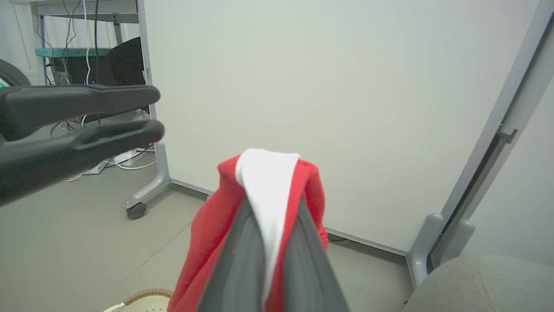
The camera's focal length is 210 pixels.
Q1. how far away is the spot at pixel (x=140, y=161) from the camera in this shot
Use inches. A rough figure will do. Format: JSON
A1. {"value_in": 45}

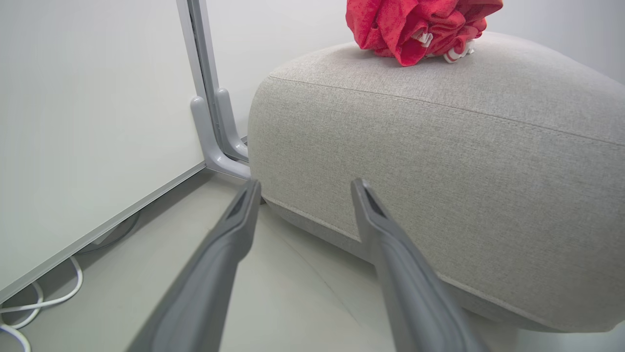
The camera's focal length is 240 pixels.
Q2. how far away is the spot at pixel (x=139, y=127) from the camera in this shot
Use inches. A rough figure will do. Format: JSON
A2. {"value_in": 18}

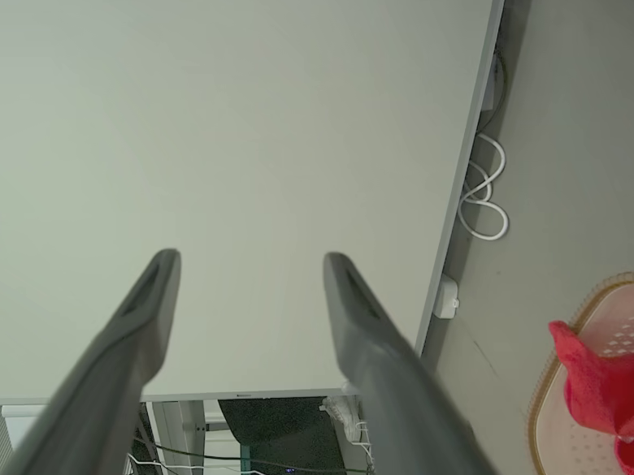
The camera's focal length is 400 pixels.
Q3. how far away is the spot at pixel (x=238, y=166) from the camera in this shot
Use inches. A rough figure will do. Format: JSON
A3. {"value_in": 28}

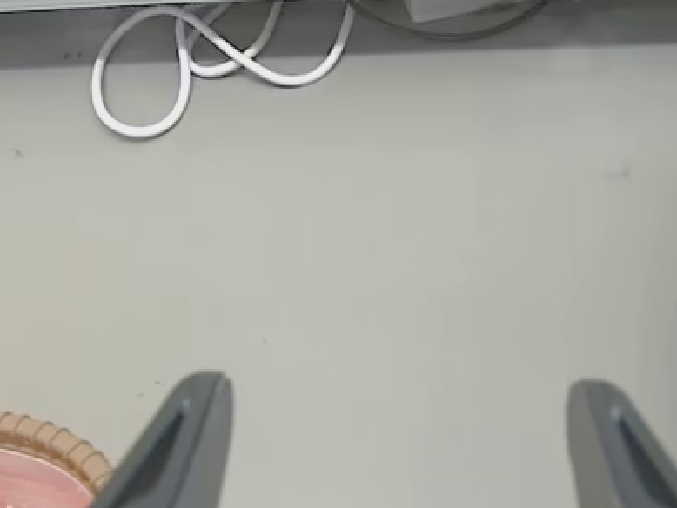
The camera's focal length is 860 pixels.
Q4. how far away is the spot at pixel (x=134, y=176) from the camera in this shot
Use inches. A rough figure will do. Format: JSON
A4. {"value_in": 24}

